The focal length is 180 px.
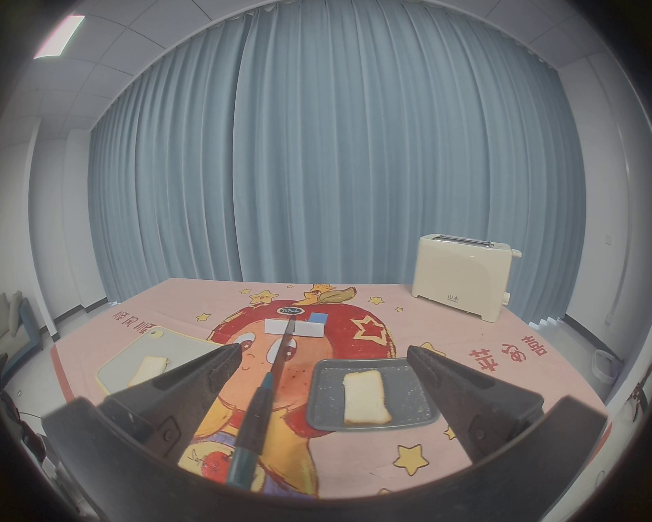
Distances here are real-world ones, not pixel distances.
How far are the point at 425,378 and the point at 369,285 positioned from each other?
0.467 m

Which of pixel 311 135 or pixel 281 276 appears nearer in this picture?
pixel 311 135

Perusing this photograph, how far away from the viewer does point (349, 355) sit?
268 mm

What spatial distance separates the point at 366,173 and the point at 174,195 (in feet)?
4.609

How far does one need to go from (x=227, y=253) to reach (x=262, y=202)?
0.412m

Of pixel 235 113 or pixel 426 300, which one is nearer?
pixel 426 300

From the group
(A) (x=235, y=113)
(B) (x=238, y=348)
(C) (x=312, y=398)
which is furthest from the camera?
(A) (x=235, y=113)

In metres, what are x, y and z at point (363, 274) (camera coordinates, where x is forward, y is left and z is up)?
(1.044, -0.226, -0.075)

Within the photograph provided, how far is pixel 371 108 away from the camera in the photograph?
76.8 cm

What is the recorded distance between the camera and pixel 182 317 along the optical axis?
363mm

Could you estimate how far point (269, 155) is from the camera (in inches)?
35.72

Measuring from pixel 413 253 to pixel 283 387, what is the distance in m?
0.994

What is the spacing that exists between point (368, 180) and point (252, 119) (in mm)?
816

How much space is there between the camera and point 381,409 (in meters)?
0.160

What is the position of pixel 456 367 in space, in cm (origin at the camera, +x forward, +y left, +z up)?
(6.0, -5.9, -4.7)

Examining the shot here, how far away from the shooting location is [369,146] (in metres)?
0.825

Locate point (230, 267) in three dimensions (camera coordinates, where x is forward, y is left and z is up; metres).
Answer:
(1.105, 0.639, -0.039)

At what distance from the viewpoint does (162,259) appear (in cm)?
123.0

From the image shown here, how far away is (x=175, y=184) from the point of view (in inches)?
40.99

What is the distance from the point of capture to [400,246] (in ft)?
3.205

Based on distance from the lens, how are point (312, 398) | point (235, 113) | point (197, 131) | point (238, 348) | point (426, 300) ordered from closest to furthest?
point (238, 348)
point (312, 398)
point (426, 300)
point (235, 113)
point (197, 131)

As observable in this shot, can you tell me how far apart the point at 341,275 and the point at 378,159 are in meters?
0.695

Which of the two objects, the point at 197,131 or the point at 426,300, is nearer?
the point at 426,300
